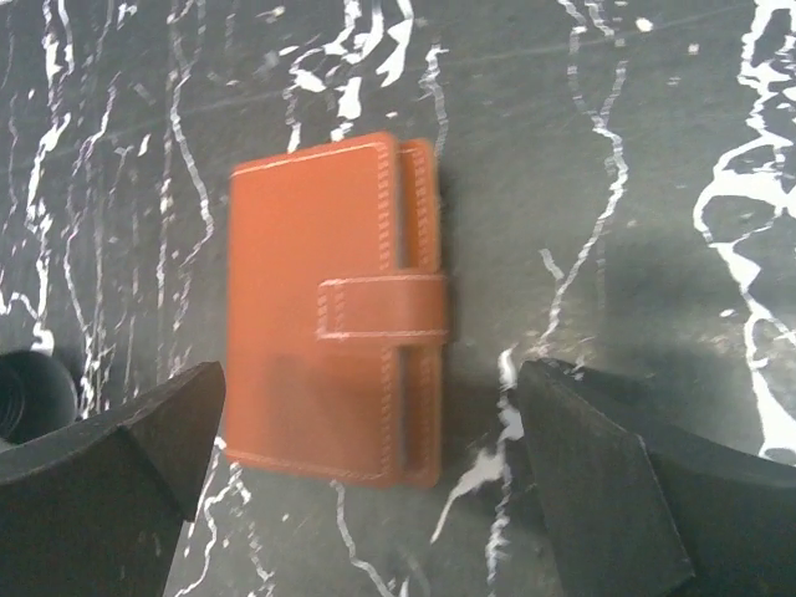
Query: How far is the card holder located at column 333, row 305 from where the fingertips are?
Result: approx. 2.3 cm
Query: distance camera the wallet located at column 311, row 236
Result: approx. 17.1 cm
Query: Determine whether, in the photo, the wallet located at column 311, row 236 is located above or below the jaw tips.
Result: above
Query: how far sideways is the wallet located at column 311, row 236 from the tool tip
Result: left 1.2 cm
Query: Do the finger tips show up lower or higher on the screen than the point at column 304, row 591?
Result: higher
